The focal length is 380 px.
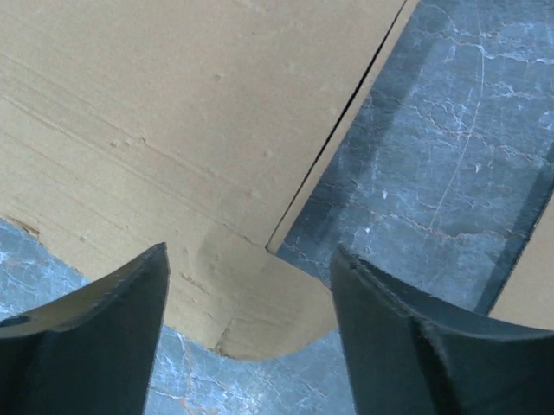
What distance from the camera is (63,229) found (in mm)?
182

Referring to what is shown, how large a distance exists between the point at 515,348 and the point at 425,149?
0.205m

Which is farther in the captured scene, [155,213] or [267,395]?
[267,395]

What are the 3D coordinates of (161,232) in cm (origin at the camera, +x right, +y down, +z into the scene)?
(-5.7, 1.2, 18.2)

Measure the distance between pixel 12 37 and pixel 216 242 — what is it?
148mm

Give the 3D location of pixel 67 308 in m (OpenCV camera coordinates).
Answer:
(-0.047, 0.023, 0.080)

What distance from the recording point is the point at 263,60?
17.7 centimetres

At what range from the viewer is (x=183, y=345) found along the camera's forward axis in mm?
233

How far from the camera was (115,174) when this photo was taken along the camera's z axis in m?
0.181

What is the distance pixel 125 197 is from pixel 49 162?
1.71 inches

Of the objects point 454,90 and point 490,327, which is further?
point 454,90

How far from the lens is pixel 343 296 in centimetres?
12.8

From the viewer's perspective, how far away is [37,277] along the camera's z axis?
23.6 cm

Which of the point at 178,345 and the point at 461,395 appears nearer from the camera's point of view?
the point at 461,395

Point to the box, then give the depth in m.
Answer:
(104, 112), 0.180 m

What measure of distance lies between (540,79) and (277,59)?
16.8 centimetres

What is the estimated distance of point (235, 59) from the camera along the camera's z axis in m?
0.178

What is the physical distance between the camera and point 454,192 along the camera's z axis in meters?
0.233
